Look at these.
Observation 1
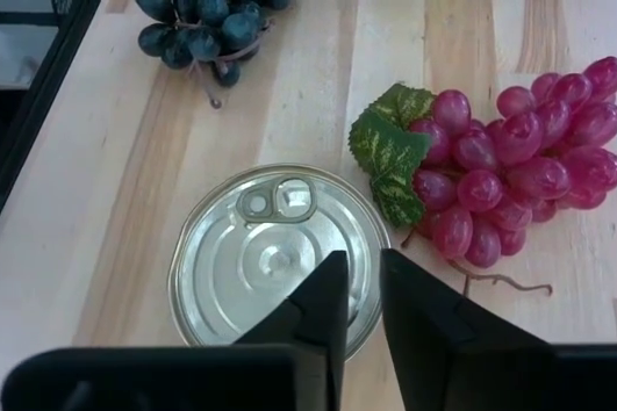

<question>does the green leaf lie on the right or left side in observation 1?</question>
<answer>right</answer>
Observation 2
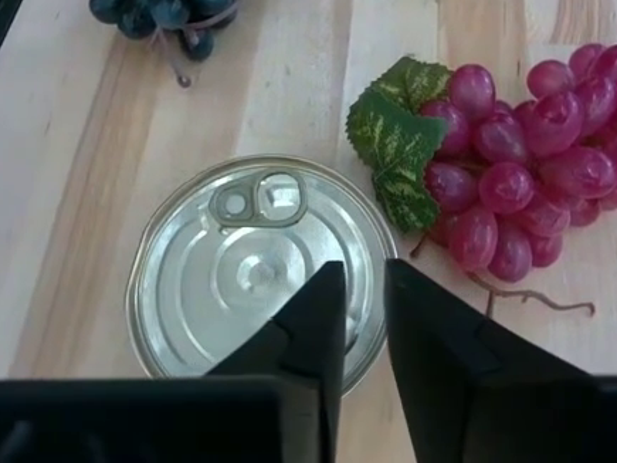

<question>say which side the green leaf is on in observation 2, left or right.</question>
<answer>right</answer>
